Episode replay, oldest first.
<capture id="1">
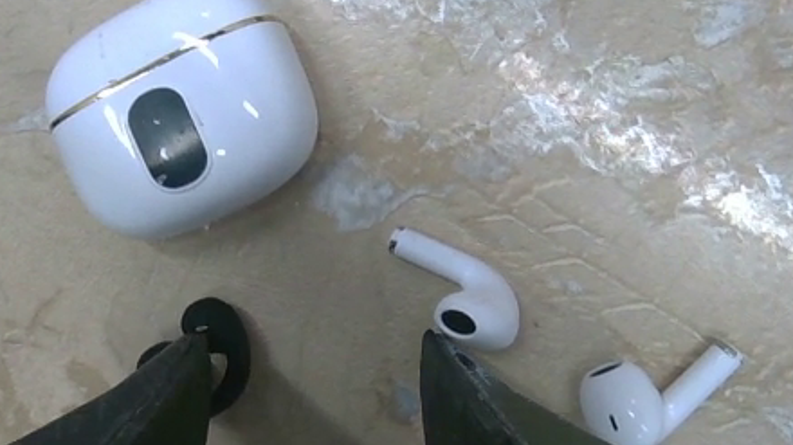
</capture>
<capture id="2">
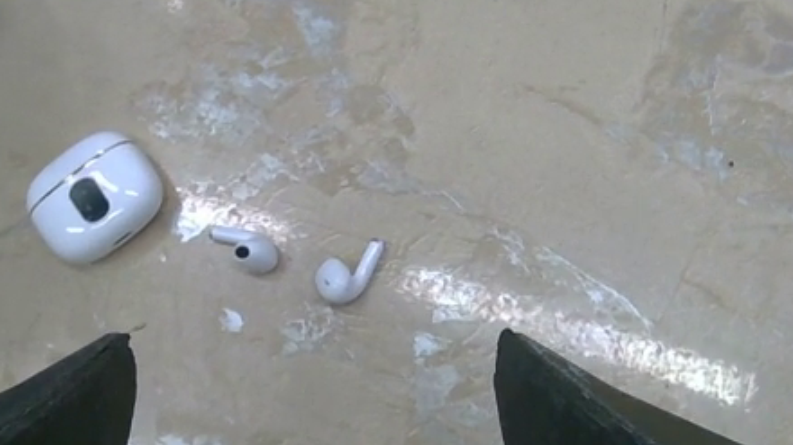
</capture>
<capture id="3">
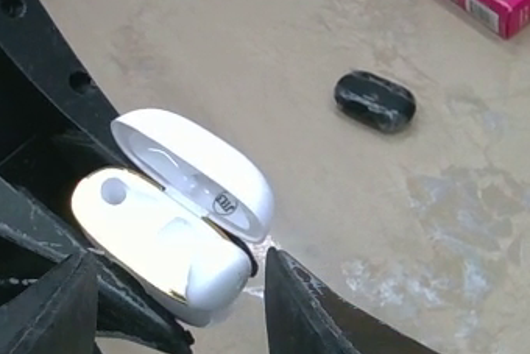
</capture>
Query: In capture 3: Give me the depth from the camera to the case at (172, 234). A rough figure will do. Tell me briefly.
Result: Looks like 16 cm.
